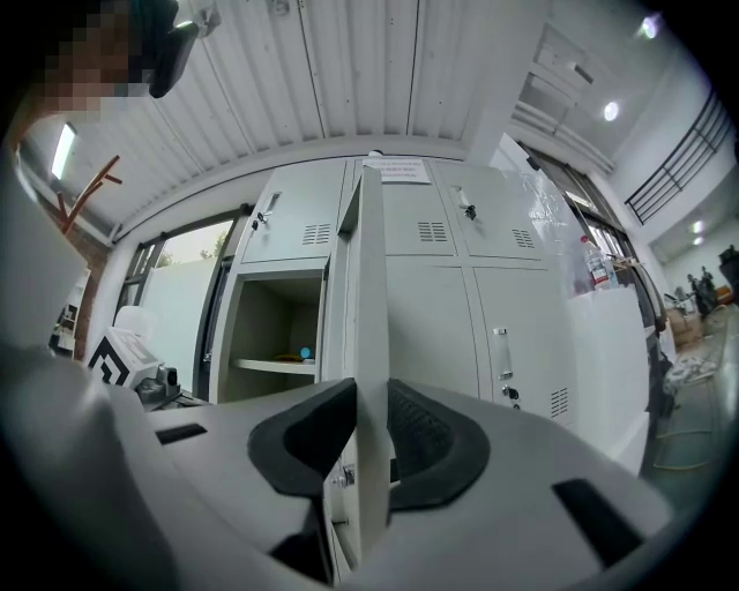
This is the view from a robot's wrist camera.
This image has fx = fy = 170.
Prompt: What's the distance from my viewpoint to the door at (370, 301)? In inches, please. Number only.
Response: 4.5

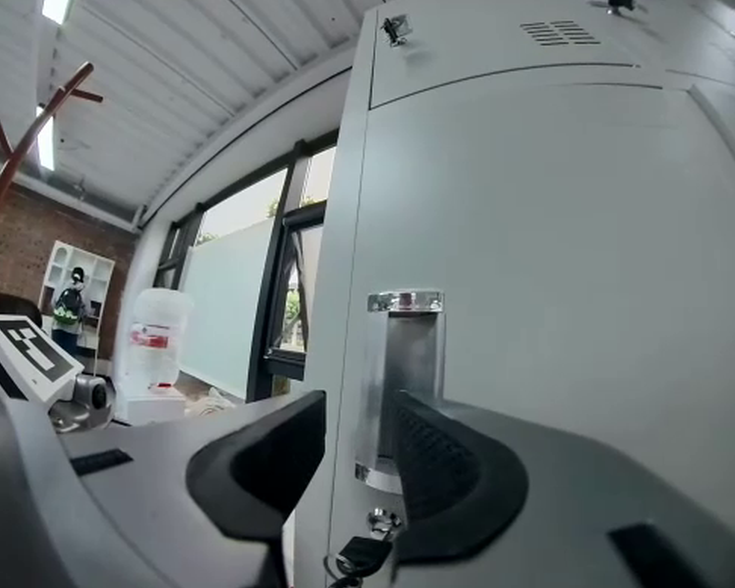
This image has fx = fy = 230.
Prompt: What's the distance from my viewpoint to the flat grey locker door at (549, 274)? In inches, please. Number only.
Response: 3.6

